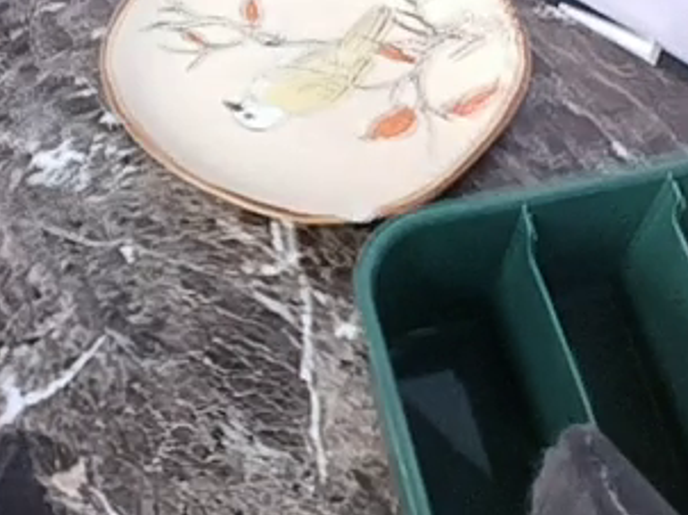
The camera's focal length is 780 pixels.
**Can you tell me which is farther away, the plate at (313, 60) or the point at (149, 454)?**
The plate at (313, 60)

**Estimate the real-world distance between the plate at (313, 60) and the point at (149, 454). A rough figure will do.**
About 199 millimeters

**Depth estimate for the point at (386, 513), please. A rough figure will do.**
About 285 millimeters

